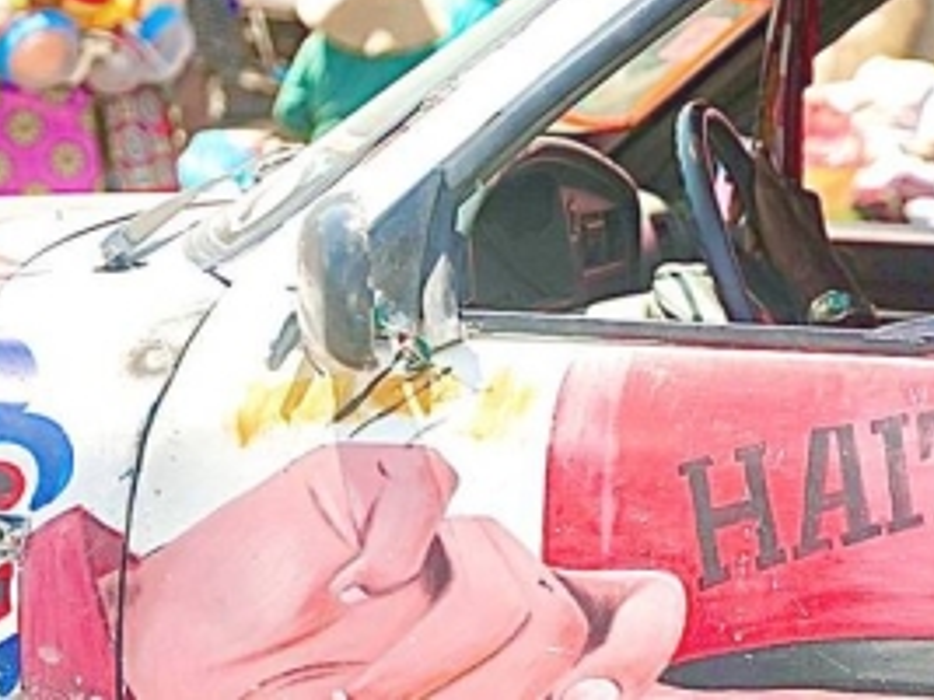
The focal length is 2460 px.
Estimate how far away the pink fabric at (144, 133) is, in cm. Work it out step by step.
Edge pixels: (140, 88), (140, 191)
Real size ≈ 28.8 cm
Size in pixels = 191 - 88 = 103 px
Distance from the camera = focal length * real size / size in pixels = 2460 * 28.8 / 103 = 687.8 cm
